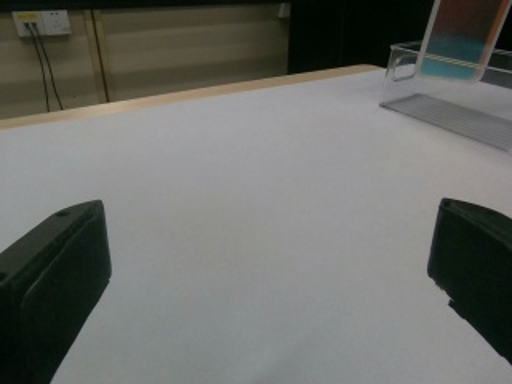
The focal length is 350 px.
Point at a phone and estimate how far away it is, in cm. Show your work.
Position in the image: (466, 20)
Endpoints: (427, 26), (493, 46)
Size in pixels = √((493 − 427)² + (46 − 26)²) = 69 px
Real size ≈ 7.3 cm
Distance = focal length × real size / size in pixels = 350 × 7.3 / 69 = 37.0 cm
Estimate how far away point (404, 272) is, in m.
0.207
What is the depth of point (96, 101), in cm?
146.9
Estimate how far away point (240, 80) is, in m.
1.856
